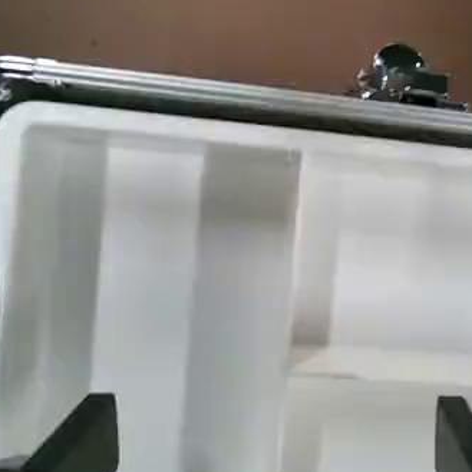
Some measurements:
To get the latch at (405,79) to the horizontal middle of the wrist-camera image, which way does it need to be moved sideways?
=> Left.
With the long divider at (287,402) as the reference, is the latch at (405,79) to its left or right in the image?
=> Right.
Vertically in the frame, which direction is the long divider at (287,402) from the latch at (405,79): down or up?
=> Down.
